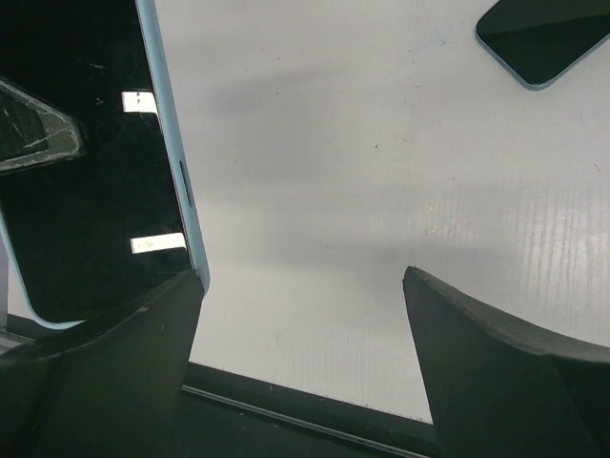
Query: The spot at pixel (101,66) or the spot at pixel (529,146): which one is nearer the camera? Format: JSON
Result: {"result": "spot at pixel (101,66)"}
Query: depth from camera for the spot at pixel (196,279)
Measure in mm. Format: JSON
Result: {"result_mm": 143}
Query: What distance is the spot at pixel (255,100) from the camera at? Measure in mm. Format: JSON
Result: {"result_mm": 360}
Query: Distance of the spot at pixel (49,235) from the lens? Measure in mm. Format: JSON
Result: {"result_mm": 148}
Query: Please tell me the depth of the spot at pixel (83,158) as seen from the camera. Measure in mm. Format: JSON
Result: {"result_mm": 142}
Query: Depth estimate for the spot at pixel (594,123), please. Measure in mm. Format: JSON
Result: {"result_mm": 243}
